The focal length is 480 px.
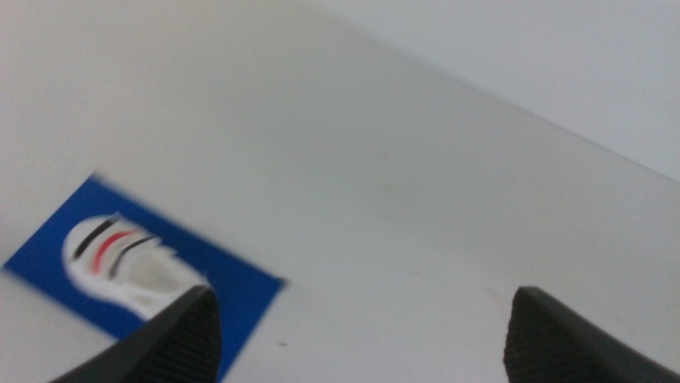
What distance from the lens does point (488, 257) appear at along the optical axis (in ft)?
1.45

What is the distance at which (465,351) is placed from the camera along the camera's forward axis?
397 mm

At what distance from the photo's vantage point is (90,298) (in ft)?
1.28

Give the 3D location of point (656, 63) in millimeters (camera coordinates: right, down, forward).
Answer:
(283, -114, 432)

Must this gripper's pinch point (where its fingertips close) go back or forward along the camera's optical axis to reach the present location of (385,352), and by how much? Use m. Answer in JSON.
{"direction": "forward", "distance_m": 0.272}

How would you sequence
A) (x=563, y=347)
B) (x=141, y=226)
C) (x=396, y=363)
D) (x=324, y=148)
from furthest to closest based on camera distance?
(x=324, y=148), (x=141, y=226), (x=396, y=363), (x=563, y=347)

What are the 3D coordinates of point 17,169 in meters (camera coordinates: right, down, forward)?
(-0.298, -0.019, 0.445)

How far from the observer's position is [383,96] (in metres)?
0.53

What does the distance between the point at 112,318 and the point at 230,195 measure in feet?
0.46

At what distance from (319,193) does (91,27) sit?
32.8 cm

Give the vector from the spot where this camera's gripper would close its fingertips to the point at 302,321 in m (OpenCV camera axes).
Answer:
(-0.038, 0.077, 0.279)

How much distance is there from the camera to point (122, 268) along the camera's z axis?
0.38 metres

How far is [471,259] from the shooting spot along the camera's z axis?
1.444 ft

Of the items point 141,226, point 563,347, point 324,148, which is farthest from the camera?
point 324,148

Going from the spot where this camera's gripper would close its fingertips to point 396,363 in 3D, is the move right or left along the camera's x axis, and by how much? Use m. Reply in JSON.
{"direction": "right", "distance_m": 0.039}

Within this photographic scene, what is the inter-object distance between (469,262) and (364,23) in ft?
0.98

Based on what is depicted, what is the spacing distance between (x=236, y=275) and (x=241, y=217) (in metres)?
0.06

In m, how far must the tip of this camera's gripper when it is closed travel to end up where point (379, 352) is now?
0.29

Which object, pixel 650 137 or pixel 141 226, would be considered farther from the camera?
pixel 650 137

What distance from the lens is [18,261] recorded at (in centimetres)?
40.2

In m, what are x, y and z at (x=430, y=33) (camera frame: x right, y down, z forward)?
(0.098, -0.171, 0.525)

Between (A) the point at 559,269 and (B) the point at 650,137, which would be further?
(B) the point at 650,137

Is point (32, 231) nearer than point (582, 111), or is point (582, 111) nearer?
point (32, 231)

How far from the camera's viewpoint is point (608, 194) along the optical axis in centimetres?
49.1

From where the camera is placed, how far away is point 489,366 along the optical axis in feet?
1.29

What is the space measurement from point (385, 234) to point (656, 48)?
0.29 meters

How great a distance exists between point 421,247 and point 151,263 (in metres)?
0.23
